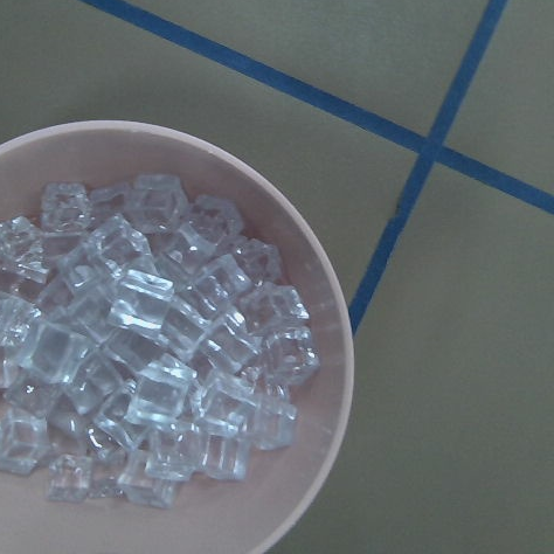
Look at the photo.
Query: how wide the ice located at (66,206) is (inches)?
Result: 0.9 in.
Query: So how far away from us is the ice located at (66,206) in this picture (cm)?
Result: 26.9 cm.
